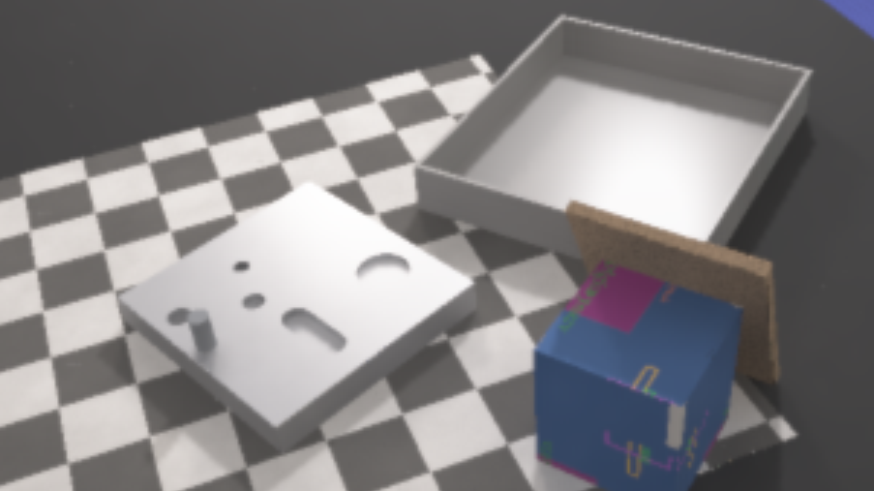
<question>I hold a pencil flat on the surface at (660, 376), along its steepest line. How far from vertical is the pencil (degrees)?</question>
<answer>90</answer>
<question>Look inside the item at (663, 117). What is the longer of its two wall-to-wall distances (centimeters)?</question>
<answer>19.8</answer>
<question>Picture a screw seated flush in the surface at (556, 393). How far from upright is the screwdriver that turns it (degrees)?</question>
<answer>90</answer>
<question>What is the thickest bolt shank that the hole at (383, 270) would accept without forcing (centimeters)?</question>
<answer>3.1</answer>
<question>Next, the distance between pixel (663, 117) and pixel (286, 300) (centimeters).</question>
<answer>29.8</answer>
